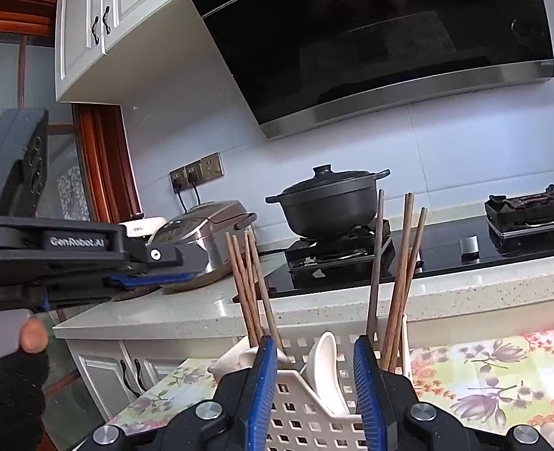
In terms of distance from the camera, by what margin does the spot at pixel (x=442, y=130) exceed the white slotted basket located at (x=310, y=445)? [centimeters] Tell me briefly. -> Just about 67.4cm.
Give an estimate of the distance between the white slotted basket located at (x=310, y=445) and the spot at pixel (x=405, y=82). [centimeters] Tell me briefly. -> 88.4cm or so.
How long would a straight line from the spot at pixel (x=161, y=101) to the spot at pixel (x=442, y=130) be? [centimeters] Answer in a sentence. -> They're about 109.0cm apart.
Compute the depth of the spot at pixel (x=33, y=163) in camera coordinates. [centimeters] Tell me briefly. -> About 16.6cm.
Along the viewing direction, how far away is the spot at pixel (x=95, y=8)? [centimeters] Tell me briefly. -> Maybe 95.0cm.
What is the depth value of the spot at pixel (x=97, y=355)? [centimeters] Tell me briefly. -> 87.2cm from the camera.
